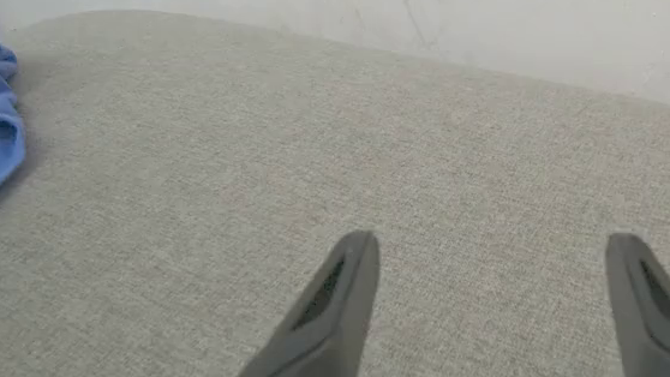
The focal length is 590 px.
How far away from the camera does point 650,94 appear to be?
1.385 feet

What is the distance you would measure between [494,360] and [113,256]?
14.4 centimetres

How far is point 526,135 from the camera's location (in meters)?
0.269

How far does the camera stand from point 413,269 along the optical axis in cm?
20.5

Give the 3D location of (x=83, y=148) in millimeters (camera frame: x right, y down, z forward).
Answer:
(-114, -19, 314)

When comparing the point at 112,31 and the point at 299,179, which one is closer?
the point at 299,179

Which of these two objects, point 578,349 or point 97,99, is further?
point 97,99

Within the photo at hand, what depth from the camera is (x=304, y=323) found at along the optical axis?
0.092 m

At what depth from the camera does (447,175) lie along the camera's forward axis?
24.7cm

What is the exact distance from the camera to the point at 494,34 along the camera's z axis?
1.589ft

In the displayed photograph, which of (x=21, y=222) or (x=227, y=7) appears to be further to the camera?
(x=227, y=7)

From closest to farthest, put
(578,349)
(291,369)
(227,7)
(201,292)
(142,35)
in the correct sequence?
(291,369) → (578,349) → (201,292) → (142,35) → (227,7)

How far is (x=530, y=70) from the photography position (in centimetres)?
48.2

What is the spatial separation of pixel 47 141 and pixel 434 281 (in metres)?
0.217

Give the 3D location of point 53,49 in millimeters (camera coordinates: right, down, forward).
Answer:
(-184, -94, 453)

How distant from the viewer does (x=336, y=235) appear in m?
0.227

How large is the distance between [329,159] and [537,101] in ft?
0.389

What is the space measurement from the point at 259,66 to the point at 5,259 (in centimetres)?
18.1

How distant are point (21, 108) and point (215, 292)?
216mm

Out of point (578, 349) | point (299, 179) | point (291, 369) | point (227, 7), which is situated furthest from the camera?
point (227, 7)

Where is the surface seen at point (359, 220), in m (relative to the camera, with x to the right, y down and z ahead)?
(0.010, 0.012, 0.232)

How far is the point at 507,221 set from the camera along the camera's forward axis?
217mm

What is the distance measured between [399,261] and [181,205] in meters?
0.096
